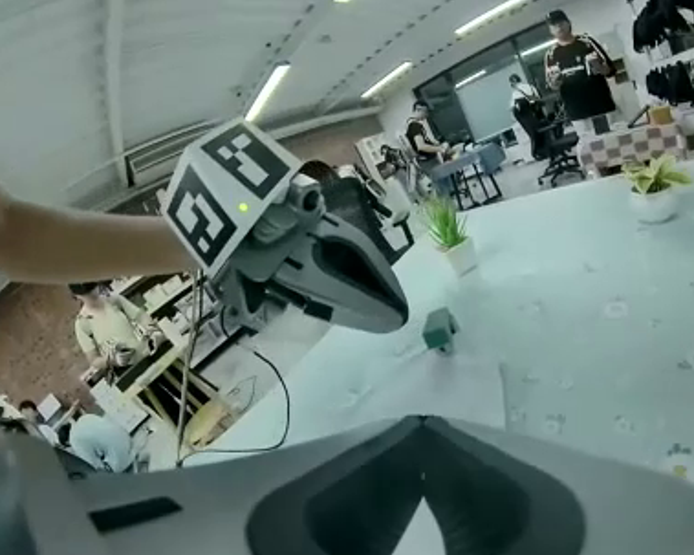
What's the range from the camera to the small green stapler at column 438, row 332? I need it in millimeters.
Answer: That's 233 millimeters.
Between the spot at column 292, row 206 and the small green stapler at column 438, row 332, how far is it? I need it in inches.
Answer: It comes to 6.4 inches.
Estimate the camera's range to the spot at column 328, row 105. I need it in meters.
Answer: Roughly 4.938 meters.
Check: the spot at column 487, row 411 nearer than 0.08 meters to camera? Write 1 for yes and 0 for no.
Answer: 0
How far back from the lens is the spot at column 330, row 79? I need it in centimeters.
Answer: I'd say 440.2 centimeters.
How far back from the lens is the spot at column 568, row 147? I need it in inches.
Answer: That's 98.3 inches.
